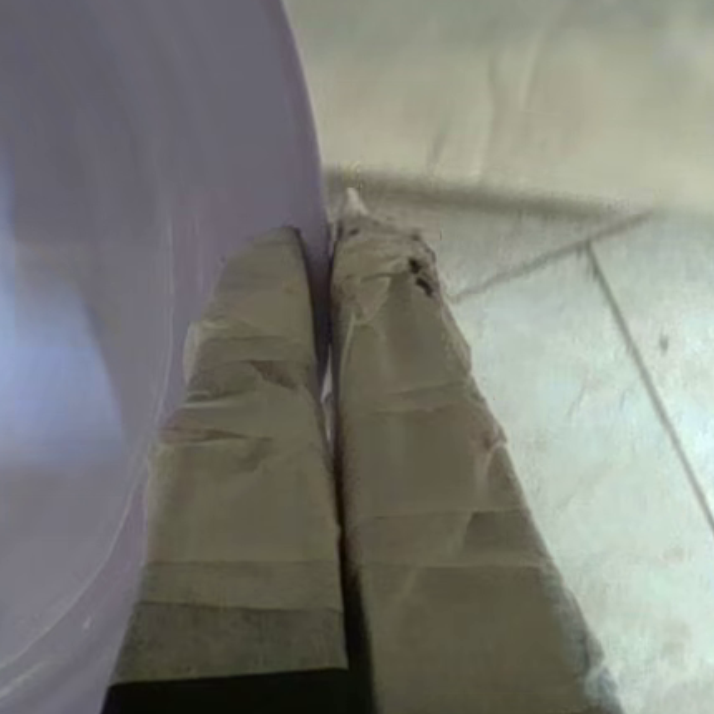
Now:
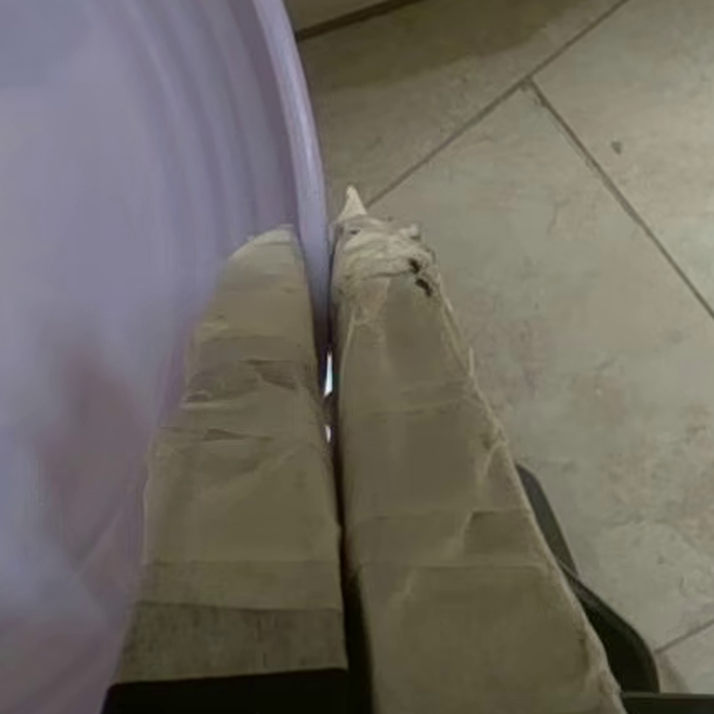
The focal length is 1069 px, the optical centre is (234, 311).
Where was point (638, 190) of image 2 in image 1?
[675, 393]
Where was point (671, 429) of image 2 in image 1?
[649, 639]
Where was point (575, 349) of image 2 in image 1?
[569, 533]
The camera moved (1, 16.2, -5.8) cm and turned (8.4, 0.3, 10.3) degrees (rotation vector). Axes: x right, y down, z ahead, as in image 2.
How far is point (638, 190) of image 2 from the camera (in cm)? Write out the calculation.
Same point in image 1: (675, 393)
Lens distortion: small
Corrected for the turn = (675, 393) rotated by (-8.4, -0.3, -10.3) degrees = (698, 471)
Disparity in y = 471 − 190 = 281 px
Pixels from centre = 471 − 311 = 160 px
Depth = (focal length × move down − pixels from centre × move ahead) ÷ disparity = (1069 × 16.2 − 160 × (-5.8)) ÷ 281 = (17317.8 − (-928)) ÷ 281 = 18245.8 ÷ 281 = 64.9 cm
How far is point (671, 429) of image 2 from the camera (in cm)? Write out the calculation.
Same point in image 1: (649, 639)
Lens distortion: small
Corrected for the turn = (649, 639) rotated by (-8.4, -0.3, -10.3) degrees = (733, 733)
Disparity in y = 733 − 429 = 304 px
Pixels from centre = 733 − 311 = 422 px
Depth = (focal length × move down − pixels from centre × move ahead) ÷ disparity = (1069 × 16.2 − 422 × (-5.8)) ÷ 304 = (17317.8 − (-2447.6)) ÷ 304 = 19765.4 ÷ 304 = 65.0 cm
